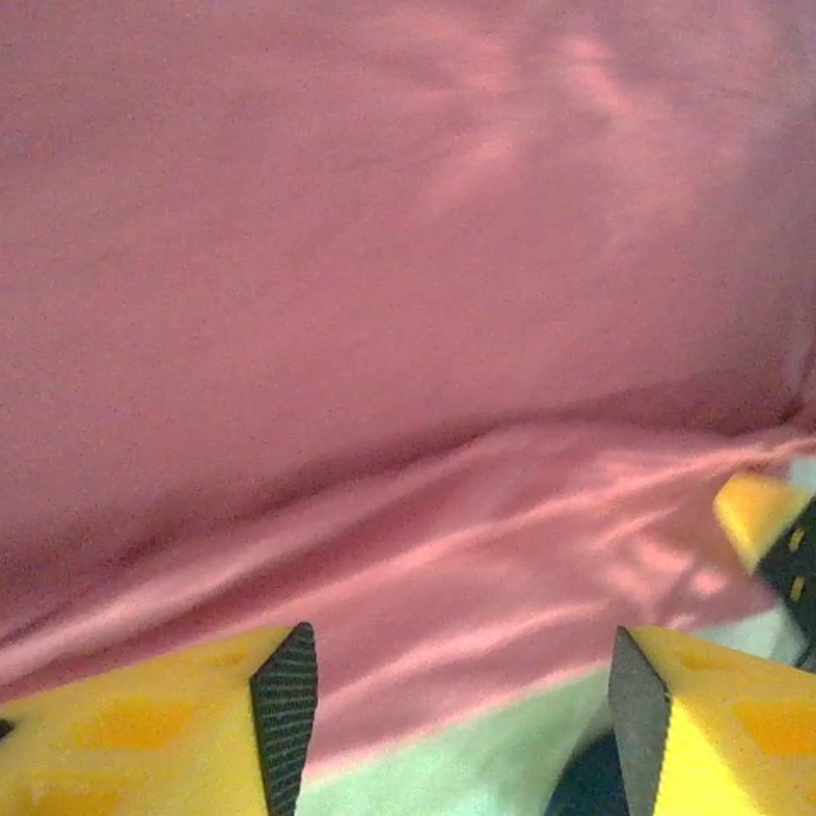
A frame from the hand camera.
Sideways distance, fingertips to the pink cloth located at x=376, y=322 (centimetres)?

2.6 left

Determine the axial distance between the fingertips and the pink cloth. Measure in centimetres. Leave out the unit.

11.1

